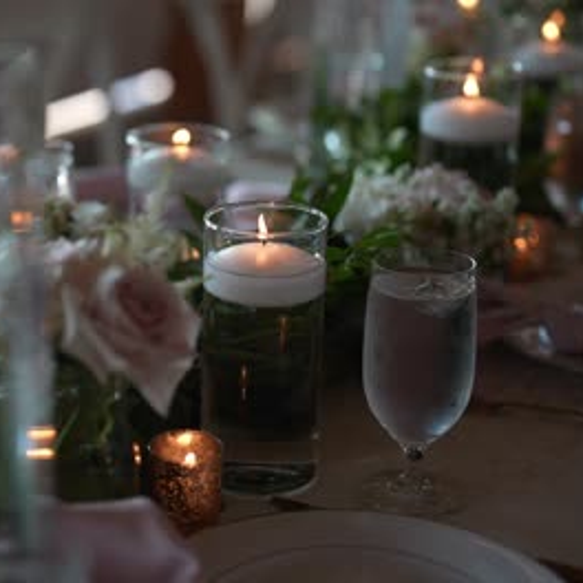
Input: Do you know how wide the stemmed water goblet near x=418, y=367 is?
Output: 0.08 m
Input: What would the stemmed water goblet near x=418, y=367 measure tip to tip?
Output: 0.18 m
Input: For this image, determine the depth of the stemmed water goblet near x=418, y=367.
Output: 1.39 m
